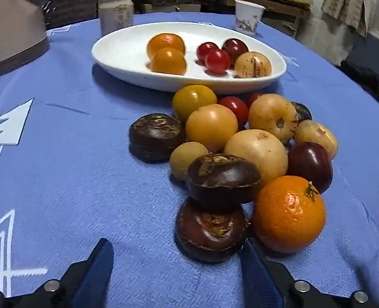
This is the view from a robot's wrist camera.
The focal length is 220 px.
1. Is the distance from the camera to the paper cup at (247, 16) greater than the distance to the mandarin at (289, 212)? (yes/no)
Yes
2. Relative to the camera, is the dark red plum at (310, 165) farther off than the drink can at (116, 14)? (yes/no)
No
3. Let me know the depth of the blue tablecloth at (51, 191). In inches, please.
That's 5.4 inches.
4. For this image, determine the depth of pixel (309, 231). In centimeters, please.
Its depth is about 10.0 centimeters.
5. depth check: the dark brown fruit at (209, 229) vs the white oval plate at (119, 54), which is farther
I'd go with the white oval plate.
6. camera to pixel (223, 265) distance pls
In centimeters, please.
That's 11.3 centimeters.
